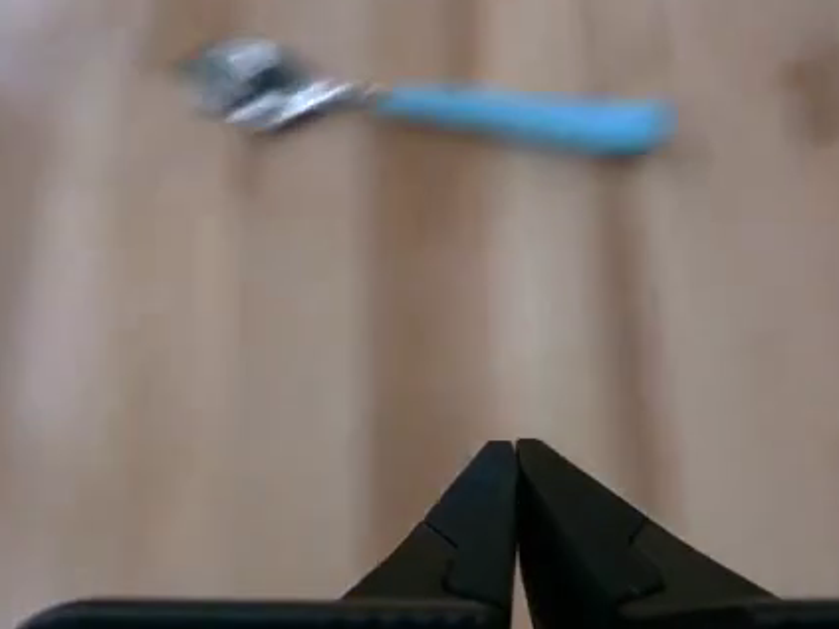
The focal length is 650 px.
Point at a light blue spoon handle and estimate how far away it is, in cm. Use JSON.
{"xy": [607, 127], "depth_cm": 19.9}
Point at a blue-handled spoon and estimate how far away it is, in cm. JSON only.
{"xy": [260, 92], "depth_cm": 21.1}
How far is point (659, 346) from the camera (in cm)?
19.1
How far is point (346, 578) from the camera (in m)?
0.177
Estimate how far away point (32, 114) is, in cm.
22.3
